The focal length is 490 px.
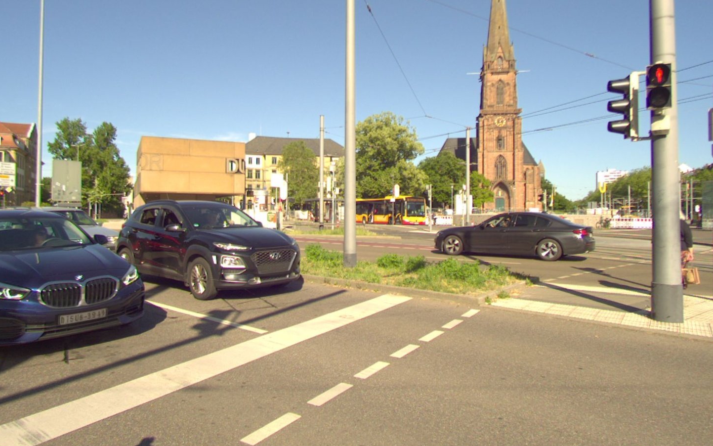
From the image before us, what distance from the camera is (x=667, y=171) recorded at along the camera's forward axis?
6400 mm

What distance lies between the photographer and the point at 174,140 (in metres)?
42.2

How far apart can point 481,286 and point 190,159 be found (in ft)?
127

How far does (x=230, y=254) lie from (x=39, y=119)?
18.2m

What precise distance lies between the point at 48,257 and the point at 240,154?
41.0 metres

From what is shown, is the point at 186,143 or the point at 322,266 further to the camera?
the point at 186,143

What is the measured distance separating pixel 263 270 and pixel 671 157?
223 inches

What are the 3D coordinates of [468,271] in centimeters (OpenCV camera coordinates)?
(203, 86, 927)

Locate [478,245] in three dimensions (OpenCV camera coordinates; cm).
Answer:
(386, 68, 1622)

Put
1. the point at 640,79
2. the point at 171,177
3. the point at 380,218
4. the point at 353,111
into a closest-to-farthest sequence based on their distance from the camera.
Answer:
the point at 640,79 → the point at 353,111 → the point at 171,177 → the point at 380,218

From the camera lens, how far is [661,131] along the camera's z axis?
638 centimetres

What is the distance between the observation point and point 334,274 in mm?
9860

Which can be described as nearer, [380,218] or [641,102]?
[641,102]

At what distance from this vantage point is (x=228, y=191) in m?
44.4

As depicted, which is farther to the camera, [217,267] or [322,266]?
[322,266]

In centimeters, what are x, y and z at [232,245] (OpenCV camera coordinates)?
(-191, 33, 746)

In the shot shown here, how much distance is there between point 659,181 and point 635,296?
2.88 metres

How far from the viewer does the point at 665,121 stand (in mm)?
6337

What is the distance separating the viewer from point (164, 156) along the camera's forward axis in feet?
137

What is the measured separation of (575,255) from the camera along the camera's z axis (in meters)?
14.8

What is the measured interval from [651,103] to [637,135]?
0.46 metres

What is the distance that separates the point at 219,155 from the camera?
44.0 m

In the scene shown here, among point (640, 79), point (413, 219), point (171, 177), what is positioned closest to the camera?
point (640, 79)
